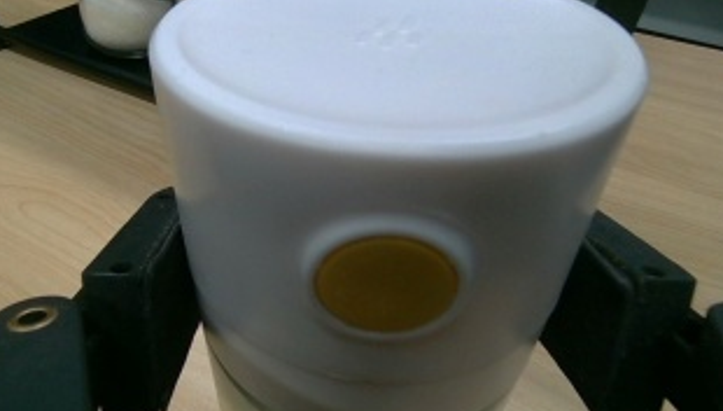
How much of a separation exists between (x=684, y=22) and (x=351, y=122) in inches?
78.40

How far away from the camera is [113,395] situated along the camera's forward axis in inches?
2.66

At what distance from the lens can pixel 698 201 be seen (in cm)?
29.5

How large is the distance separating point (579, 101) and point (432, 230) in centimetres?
1.8

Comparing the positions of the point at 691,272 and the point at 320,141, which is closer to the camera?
the point at 320,141

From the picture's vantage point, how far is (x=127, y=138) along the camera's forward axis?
280 millimetres

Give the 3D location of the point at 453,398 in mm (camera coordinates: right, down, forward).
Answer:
(11, 24, 65)

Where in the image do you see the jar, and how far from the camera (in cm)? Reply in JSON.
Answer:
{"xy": [383, 391], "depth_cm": 6.0}

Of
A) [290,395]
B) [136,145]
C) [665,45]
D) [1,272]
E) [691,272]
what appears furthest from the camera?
[665,45]

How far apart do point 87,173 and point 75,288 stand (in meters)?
0.079

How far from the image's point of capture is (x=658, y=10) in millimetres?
1675

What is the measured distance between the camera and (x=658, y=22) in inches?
66.65

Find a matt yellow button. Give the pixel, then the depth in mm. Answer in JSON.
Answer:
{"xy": [388, 283], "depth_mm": 48}

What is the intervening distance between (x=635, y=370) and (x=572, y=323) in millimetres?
11

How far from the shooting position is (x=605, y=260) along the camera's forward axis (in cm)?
7.4

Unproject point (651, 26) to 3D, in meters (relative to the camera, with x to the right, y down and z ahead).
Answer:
(0.944, -0.586, 1.710)

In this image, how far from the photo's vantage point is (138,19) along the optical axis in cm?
31.6

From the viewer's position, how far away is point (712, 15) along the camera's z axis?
1.626m

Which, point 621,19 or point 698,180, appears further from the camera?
point 698,180
